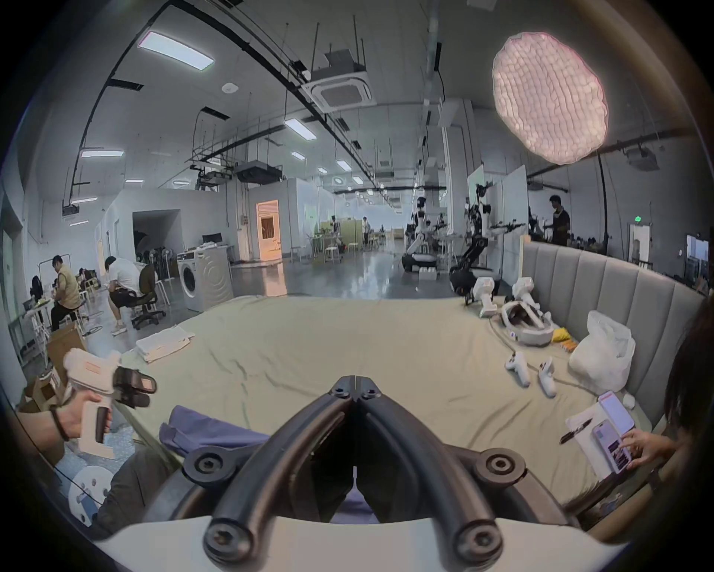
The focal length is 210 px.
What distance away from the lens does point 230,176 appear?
6.361 metres

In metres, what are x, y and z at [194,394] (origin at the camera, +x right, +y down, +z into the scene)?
(-0.473, 0.316, 0.440)

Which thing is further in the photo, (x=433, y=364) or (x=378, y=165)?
(x=378, y=165)

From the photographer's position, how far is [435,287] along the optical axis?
3136 mm

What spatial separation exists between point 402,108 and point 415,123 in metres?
0.940

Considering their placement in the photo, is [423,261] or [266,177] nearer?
[423,261]

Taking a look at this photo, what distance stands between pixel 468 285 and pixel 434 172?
6.027 metres

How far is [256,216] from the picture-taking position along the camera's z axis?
23.727 feet

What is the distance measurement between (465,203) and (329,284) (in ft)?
14.921

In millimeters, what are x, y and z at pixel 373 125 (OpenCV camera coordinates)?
(579, -5838, 6224)

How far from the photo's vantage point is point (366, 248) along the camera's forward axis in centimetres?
745.0

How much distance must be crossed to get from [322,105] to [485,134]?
5829 mm

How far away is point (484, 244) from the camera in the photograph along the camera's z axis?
244.9 centimetres

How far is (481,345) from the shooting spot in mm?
661

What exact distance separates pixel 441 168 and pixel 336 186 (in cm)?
405.6

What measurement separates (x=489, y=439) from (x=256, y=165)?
767.4 cm

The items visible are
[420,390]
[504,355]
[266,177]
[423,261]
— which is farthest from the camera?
[266,177]

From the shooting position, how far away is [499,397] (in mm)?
414

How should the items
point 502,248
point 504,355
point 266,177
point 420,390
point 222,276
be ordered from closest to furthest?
1. point 420,390
2. point 504,355
3. point 222,276
4. point 502,248
5. point 266,177

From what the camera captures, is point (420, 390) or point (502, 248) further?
point (502, 248)

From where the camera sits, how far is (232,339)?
0.787 meters

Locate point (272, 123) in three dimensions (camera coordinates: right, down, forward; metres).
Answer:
(-2.865, -5.503, 5.363)

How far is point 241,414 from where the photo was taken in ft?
1.339
